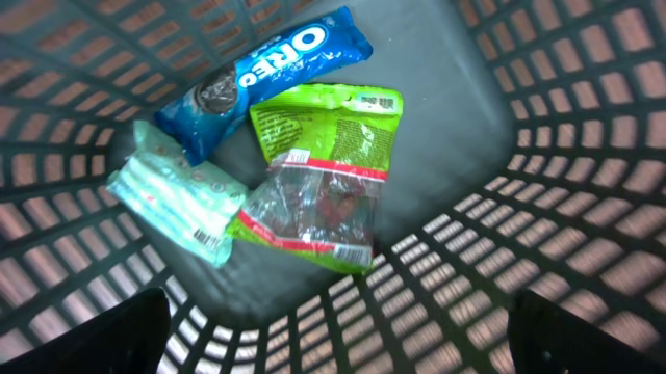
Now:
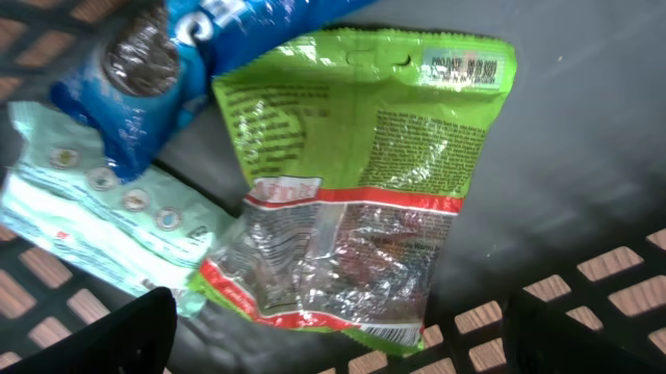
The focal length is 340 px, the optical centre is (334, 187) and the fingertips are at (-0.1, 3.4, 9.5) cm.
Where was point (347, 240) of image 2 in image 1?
[324, 195]
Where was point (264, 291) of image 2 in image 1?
[278, 225]
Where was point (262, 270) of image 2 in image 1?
[277, 210]
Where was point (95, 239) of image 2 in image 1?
[171, 200]
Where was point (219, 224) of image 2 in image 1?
[246, 192]
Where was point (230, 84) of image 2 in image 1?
[259, 109]
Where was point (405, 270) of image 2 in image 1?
[358, 212]
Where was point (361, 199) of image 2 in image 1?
[331, 169]
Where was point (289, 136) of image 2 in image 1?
[293, 131]
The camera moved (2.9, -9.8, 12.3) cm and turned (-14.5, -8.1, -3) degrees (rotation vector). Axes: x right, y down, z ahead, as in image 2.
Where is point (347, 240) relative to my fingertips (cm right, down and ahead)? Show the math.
Same point in image 1: (324, 195)
Lens distortion: small
With the camera's turn undone = (324, 195) rotated by (14.5, 8.1, 3) degrees = (375, 108)
Disparity in y = 108 - 240 = -132 px
Pixels from centre = 108 - 187 = -79 px
Depth = (focal length * move down - pixels from centre * move ahead) / disparity = (340 * (-9.8) - (-79) * 12.3) / (-132) = (-3332 - (-971.7)) / (-132) = -2360.3 / (-132) = 17.9 cm
Right of the camera = (x - centre x) * depth / focal length = (347 - 334) * 17.9 / 340 = 0.7 cm
Down from the camera = (y - centre y) * depth / focal length = (240 - 187) * 17.9 / 340 = 2.8 cm
Offset = (right, down, depth) - fingertips = (0.7, 2.8, 17.9) - (-0.1, 3.4, 9.5) = (0.8, -0.6, 8.4) cm
Between the fingers? no
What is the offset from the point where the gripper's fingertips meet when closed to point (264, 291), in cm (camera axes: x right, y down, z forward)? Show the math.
Same point in image 1: (278, 225)
Lens distortion: small
With the camera's turn undone = (278, 225) rotated by (14.5, 8.1, 3) degrees = (327, 137)
Disparity in y = 137 - 291 = -154 px
Pixels from centre = 137 - 187 = -50 px
Depth = (focal length * move down - pixels from centre * move ahead) / disparity = (340 * (-9.8) - (-50) * 12.3) / (-154) = (-3332 - (-615)) / (-154) = -2717 / (-154) = 17.6 cm
Right of the camera = (x - centre x) * depth / focal length = (264 - 334) * 17.6 / 340 = -3.6 cm
Down from the camera = (y - centre y) * depth / focal length = (291 - 187) * 17.6 / 340 = 5.4 cm
Offset = (right, down, depth) - fingertips = (-3.6, 5.4, 17.6) - (-0.1, 3.4, 9.5) = (-3.5, 2.0, 8.1) cm
Between the fingers? no
